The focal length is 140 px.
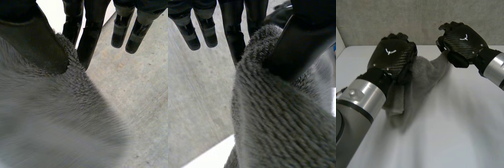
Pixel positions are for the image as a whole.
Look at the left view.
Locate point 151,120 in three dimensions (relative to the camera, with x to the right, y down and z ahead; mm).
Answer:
(273, 148, 573)

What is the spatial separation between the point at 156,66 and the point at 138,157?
400mm

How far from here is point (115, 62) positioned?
775 mm

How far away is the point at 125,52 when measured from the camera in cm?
76.6

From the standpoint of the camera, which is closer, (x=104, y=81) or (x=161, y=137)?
(x=161, y=137)

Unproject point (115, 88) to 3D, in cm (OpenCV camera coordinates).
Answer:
(16.2, 2.1, 71.7)

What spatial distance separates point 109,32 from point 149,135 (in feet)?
2.115

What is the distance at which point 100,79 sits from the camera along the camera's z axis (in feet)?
2.585

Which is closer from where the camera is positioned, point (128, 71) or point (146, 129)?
point (146, 129)

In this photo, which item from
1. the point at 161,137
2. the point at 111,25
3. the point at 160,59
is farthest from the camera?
the point at 111,25

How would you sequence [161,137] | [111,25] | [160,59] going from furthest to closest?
[111,25] > [160,59] > [161,137]

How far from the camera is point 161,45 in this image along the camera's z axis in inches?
26.23

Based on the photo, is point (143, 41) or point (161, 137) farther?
point (143, 41)

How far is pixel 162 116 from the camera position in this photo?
556 mm

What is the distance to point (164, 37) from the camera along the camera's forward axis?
674mm

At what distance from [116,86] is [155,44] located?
0.907ft

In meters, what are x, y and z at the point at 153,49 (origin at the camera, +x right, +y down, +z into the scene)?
(0.339, -0.169, 0.682)

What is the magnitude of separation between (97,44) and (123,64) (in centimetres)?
25.8

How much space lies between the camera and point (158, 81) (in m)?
0.613

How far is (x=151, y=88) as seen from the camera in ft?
2.036

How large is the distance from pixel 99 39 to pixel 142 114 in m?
0.553

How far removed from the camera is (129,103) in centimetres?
64.9

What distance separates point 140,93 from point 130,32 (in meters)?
0.378
